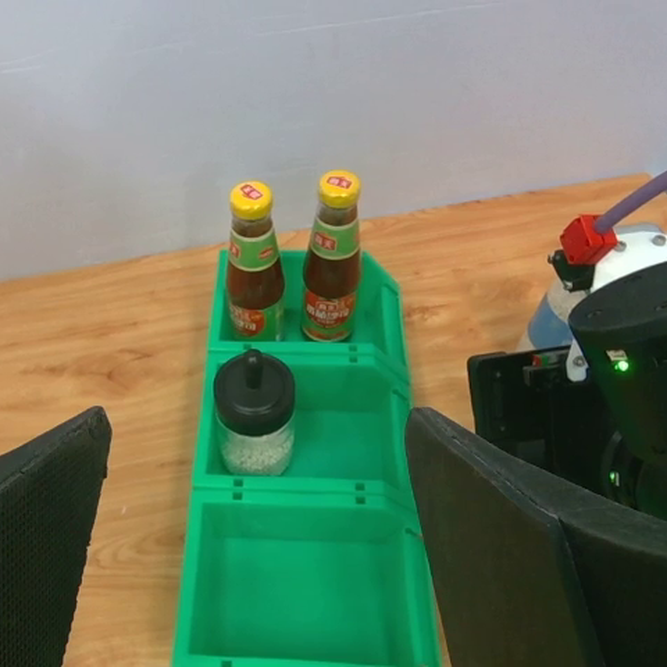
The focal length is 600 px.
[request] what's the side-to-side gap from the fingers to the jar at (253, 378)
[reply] 0.6 centimetres to the left.
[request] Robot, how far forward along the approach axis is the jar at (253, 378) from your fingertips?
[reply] 17.7 centimetres.
